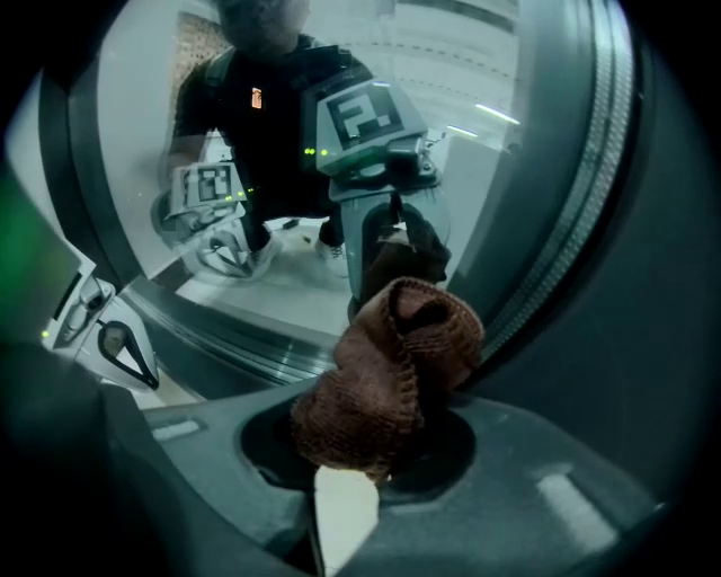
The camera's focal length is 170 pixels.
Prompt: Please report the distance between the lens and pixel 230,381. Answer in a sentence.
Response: The z-distance from the camera to pixel 230,381 is 22.1 cm.

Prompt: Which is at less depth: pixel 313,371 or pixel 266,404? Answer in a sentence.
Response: Of pixel 266,404 and pixel 313,371, the one nearer the lens is pixel 266,404.

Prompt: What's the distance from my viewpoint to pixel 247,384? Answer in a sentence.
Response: As far as I can tell, pixel 247,384 is 22.2 cm from the camera.

